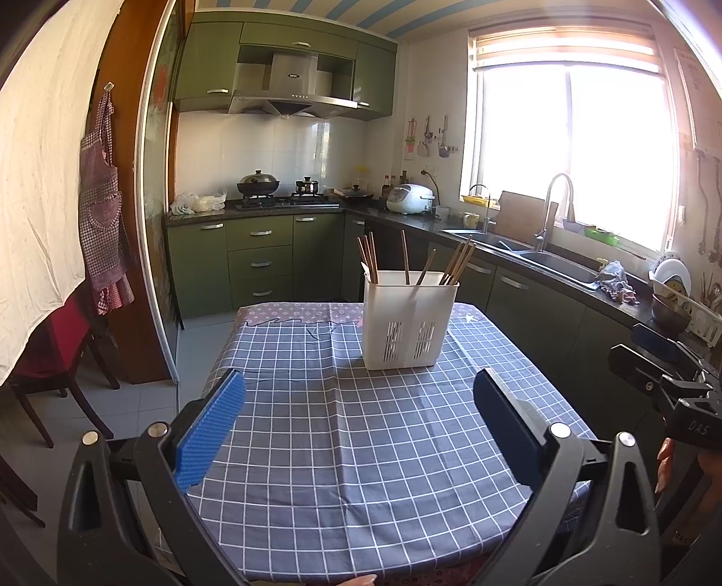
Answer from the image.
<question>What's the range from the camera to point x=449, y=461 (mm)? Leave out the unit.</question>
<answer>291</answer>
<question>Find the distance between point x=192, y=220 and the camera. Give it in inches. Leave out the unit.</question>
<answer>58.3</answer>
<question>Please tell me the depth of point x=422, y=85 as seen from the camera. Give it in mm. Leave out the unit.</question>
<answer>1735</answer>
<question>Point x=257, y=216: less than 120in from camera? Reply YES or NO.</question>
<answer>YES.</answer>
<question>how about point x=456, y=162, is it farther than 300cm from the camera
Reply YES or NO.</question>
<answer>NO.</answer>
